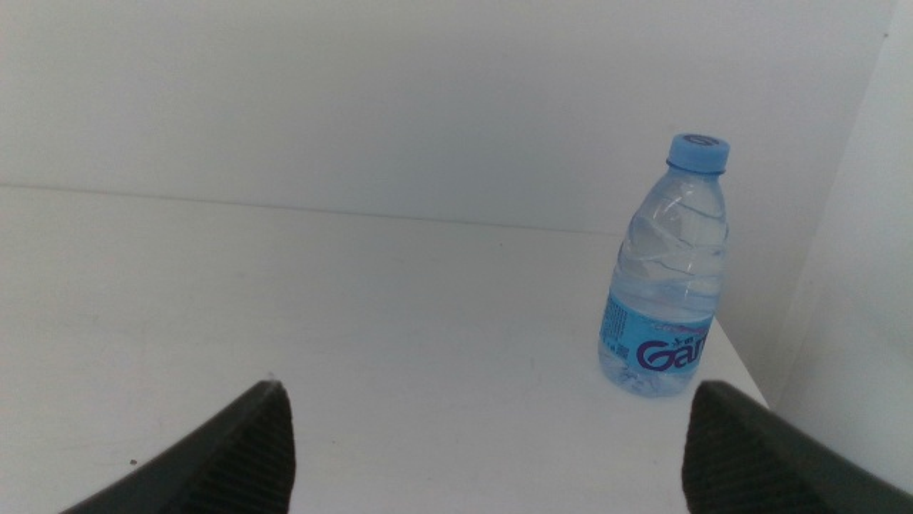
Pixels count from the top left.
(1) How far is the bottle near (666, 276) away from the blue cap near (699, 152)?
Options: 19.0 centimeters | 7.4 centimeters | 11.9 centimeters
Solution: 7.4 centimeters
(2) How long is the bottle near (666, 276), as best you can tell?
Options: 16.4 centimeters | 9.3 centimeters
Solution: 16.4 centimeters
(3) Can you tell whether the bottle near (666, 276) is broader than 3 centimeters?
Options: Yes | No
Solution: Yes
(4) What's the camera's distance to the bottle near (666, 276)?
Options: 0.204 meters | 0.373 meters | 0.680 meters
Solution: 0.373 meters
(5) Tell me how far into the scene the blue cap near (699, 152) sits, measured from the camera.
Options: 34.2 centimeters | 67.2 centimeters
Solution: 34.2 centimeters
